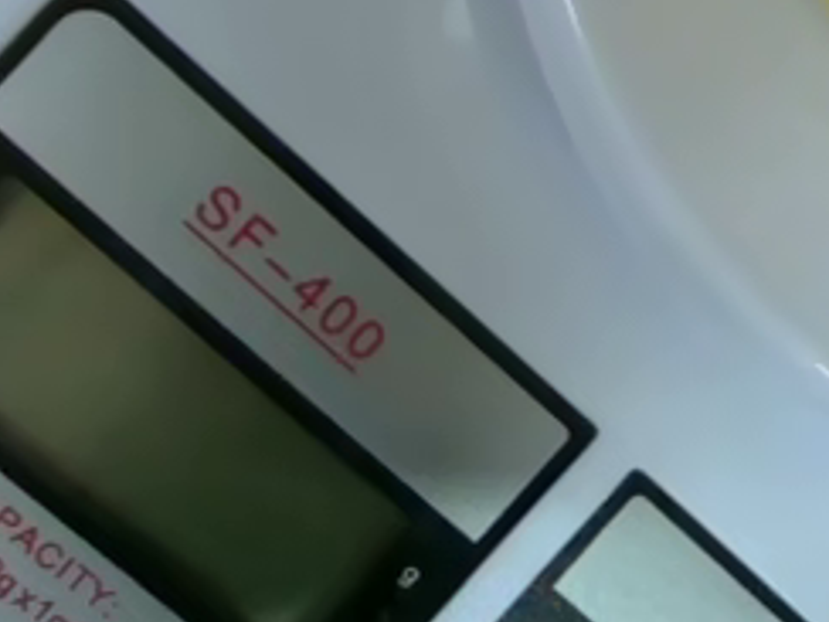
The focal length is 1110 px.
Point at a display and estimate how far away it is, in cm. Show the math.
Pixel: (49, 344)
Edges: (80, 501), (213, 346)
Apparent size = √((213 − 80)² + (501 − 346)²) = 204 px
Actual size ≈ 2.0 cm
Depth = focal length × actual size ÷ apparent size = 1110 × 2.0 ÷ 204 = 10.9 cm
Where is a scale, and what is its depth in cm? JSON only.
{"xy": [321, 307], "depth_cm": 11.0}
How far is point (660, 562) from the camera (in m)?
0.117
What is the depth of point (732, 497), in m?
0.117
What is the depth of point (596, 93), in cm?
10.4
